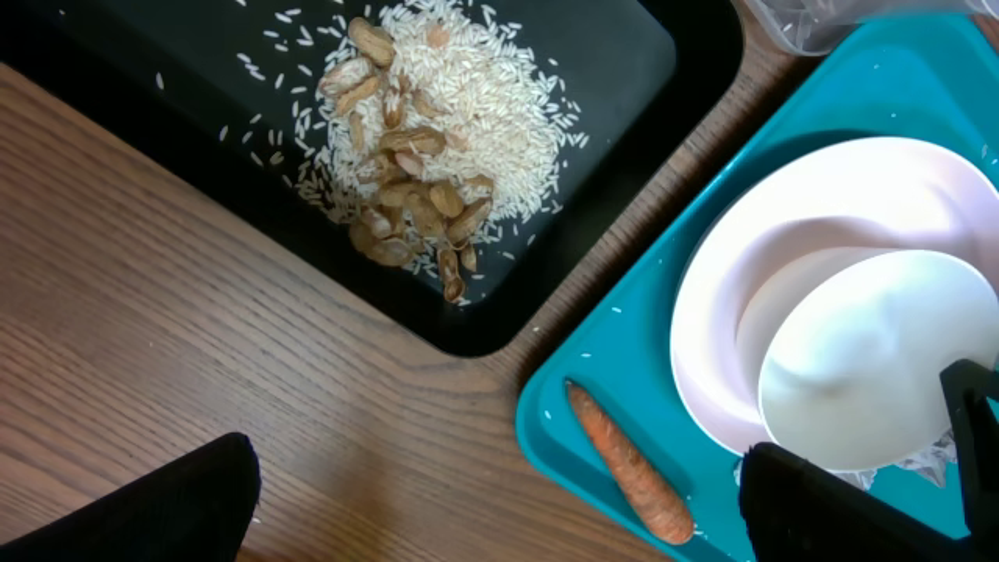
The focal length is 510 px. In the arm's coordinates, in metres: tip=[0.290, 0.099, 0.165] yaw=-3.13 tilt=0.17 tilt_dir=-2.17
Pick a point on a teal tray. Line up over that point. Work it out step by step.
Teal tray: pixel (907, 80)
Going straight down, the gripper lands at: (468, 255)
Error right in the picture: about 0.216 m
Error up in the picture: about 0.082 m
Picture right, in the arm's axes = (cos(yaw), sin(yaw)) = (cos(-3.13), sin(-3.13)) = (-1.000, -0.012)
Picture up, in the arm's axes = (-sin(yaw), cos(yaw)) = (0.012, -1.000)
Move = error right * picture right + error up * picture up = 0.216 * (-1.000, -0.012) + 0.082 * (0.012, -1.000) = (-0.215, -0.085) m
Goal = tip + move = (0.290, 0.099) + (-0.215, -0.085) = (0.075, 0.014) m
Length of the move = sqrt((-0.215)^2 + (-0.085)^2) = 0.231 m
Lined up already (within 0.02 m)? 0.231 >= 0.02, so no
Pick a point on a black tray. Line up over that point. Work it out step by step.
Black tray: pixel (647, 53)
Going straight down, the gripper lands at: (468, 255)
Error right in the picture: about 0.083 m
Error up in the picture: about 0.090 m
Picture right, in the arm's axes = (cos(yaw), sin(yaw)) = (cos(-3.13), sin(-3.13)) = (-1.000, -0.012)
Picture up, in the arm's axes = (-sin(yaw), cos(yaw)) = (0.012, -1.000)
Move = error right * picture right + error up * picture up = 0.083 * (-1.000, -0.012) + 0.090 * (0.012, -1.000) = (-0.082, -0.091) m
Goal = tip + move = (0.290, 0.099) + (-0.082, -0.091) = (0.208, 0.008) m
Length of the move = sqrt((-0.082)^2 + (-0.091)^2) = 0.122 m
Lined up already (within 0.02 m)? 0.122 >= 0.02, so no
